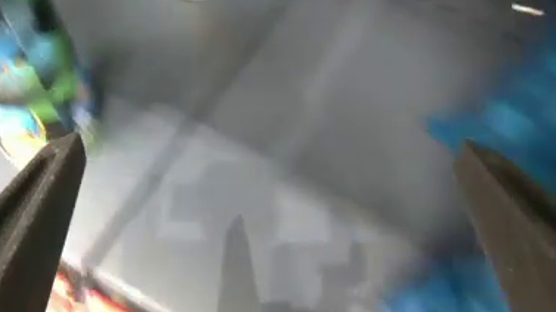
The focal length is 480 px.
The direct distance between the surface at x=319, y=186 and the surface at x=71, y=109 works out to 0.162 m.
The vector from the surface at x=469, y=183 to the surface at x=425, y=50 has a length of 0.294 m.
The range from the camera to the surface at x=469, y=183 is 0.119 m.
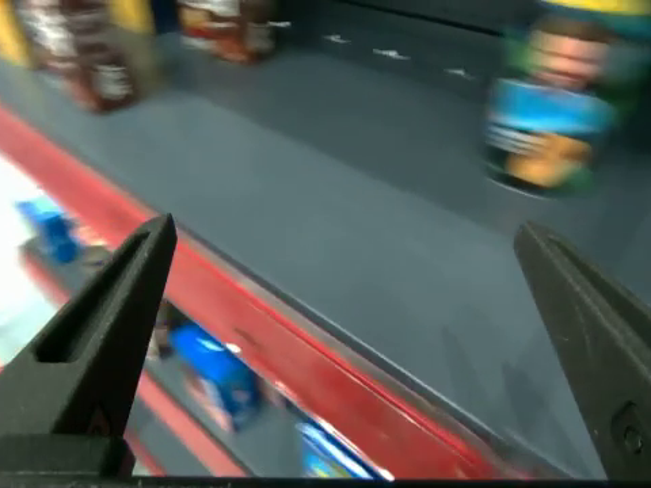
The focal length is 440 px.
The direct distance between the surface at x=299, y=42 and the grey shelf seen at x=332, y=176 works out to 0.270 m.
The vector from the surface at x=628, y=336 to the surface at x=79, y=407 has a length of 0.097 m.
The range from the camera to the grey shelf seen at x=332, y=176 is 0.332 m.
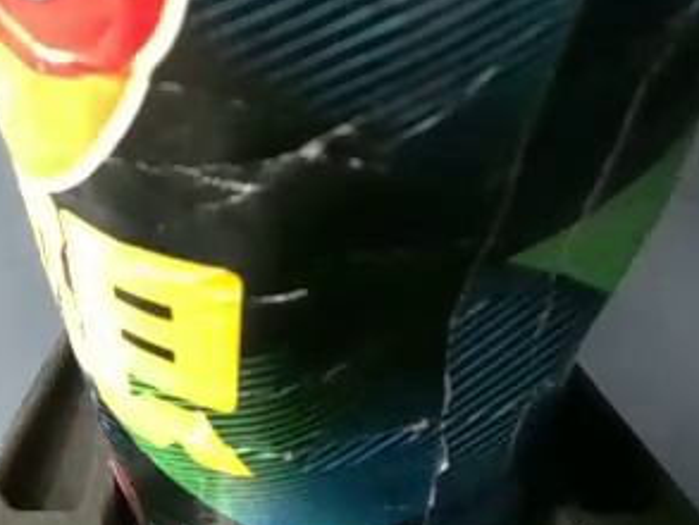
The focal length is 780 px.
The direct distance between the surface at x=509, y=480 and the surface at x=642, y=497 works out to 0.018 m.
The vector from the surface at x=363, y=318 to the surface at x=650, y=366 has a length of 0.253 m.
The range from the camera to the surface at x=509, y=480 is 0.080 m.
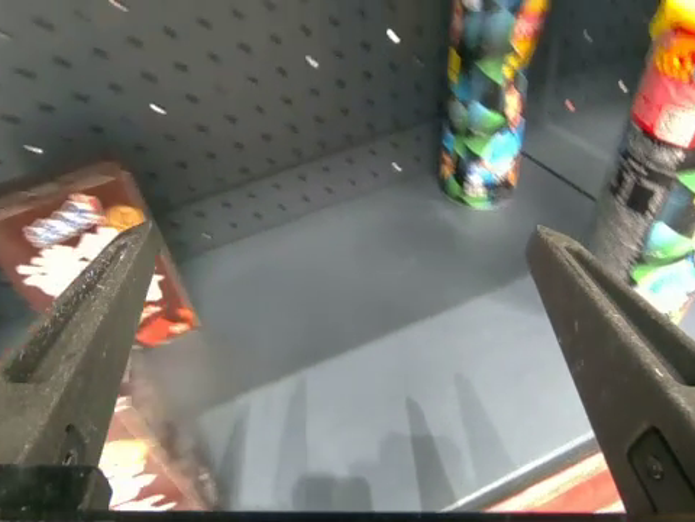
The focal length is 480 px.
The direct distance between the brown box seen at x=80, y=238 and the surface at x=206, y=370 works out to 0.127 m.
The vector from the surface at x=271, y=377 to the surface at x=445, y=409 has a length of 0.118 m.
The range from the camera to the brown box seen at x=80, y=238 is 0.277 m.
